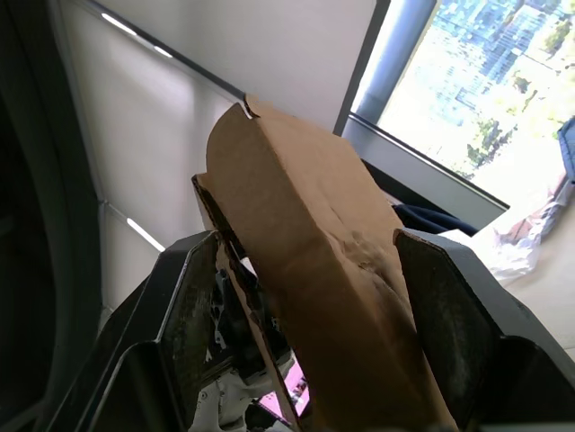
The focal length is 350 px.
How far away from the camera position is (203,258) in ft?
0.274

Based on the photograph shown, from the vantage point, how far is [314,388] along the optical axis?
0.093 meters

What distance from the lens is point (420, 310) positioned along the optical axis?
0.082 m

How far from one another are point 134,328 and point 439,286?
6.1 centimetres

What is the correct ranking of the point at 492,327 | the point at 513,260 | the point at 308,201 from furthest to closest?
the point at 513,260
the point at 308,201
the point at 492,327

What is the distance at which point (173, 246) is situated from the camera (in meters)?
0.084

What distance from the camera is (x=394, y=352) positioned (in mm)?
76

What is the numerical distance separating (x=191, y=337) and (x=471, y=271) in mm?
59

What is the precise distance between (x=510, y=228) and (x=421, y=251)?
1.987 feet

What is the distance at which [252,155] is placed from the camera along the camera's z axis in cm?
9.3

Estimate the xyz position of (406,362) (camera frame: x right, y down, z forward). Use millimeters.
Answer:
(25, 31, 76)

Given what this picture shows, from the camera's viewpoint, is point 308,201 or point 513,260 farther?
point 513,260

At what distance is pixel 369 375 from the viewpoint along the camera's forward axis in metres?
0.077

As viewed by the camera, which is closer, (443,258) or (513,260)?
(443,258)

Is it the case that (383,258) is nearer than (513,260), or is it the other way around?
(383,258)

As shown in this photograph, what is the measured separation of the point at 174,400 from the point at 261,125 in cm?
6.5

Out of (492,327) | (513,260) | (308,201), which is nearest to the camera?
(492,327)

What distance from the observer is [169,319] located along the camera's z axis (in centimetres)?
6.2

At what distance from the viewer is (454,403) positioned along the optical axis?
68 millimetres

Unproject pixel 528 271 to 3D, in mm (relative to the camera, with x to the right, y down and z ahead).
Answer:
(339, 77, 500)

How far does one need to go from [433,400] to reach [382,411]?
11mm

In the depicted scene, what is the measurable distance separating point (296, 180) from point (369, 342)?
0.042 meters

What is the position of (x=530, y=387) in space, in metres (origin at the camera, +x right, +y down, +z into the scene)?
(0.040, 0.028, 0.058)
